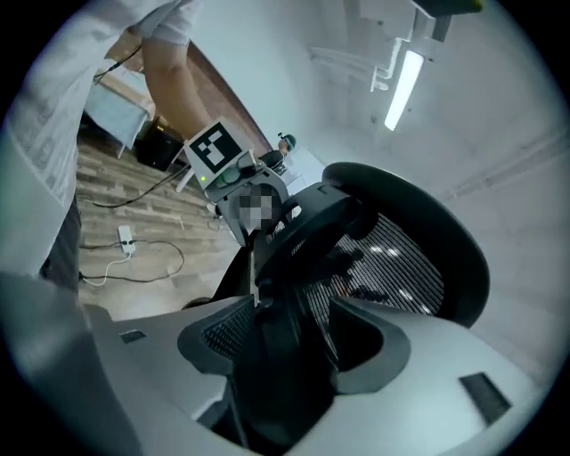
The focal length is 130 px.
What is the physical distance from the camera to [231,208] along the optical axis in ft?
0.842

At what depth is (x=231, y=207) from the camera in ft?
0.842

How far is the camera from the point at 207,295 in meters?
1.400

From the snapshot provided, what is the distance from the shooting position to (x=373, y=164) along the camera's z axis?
3.423m

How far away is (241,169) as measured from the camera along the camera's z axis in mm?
234

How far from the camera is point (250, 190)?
0.259 meters

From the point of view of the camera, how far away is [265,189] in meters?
0.260

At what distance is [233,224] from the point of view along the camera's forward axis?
0.848ft

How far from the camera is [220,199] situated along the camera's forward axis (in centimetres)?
25.3
